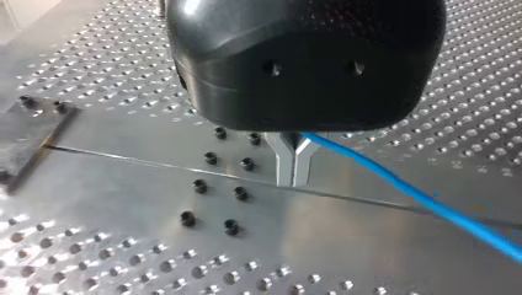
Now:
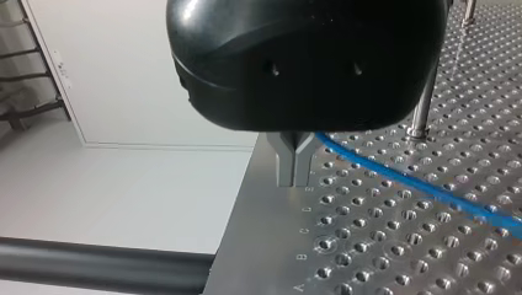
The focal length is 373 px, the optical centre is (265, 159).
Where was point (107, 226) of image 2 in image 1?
hidden
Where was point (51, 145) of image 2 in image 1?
out of view
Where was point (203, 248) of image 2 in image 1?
hidden
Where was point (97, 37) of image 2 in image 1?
out of view
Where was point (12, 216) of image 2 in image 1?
out of view
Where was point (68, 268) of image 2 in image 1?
out of view
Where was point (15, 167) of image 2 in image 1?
out of view
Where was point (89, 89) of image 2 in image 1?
out of view
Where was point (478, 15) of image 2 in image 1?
out of view
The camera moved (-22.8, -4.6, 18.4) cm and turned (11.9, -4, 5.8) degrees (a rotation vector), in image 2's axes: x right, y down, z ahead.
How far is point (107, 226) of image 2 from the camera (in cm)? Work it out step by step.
Same point in image 1: hidden, so can't triangulate
Depth ≈ 121.6 cm
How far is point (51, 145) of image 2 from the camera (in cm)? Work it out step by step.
Same point in image 1: out of view, so can't triangulate
Depth ≈ 165.2 cm
